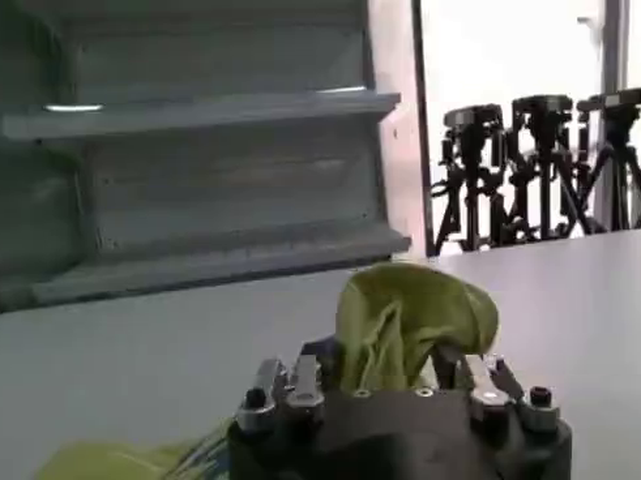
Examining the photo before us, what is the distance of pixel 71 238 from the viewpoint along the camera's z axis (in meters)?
1.262

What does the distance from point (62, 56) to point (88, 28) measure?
0.112 meters

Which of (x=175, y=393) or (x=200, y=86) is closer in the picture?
(x=175, y=393)

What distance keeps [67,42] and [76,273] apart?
27.26 inches

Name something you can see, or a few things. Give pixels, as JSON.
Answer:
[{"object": "pinched fabric", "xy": [413, 320]}]

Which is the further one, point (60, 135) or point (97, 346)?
point (60, 135)

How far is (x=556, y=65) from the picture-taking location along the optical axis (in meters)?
1.662

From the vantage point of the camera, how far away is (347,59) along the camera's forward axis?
1401 mm

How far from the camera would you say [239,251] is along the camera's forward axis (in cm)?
117.9

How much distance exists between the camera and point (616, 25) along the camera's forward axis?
1.644 m

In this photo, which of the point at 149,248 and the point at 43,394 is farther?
the point at 149,248

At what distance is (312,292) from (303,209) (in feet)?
2.905

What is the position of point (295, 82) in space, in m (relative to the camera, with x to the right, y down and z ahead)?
(-0.076, -0.502, 1.394)

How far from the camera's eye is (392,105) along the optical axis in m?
1.062

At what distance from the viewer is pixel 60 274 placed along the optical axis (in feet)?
3.769

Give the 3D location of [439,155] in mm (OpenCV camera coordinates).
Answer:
(408, -288, 1449)

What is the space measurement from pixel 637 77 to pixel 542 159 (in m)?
0.880

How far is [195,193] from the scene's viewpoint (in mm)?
1383
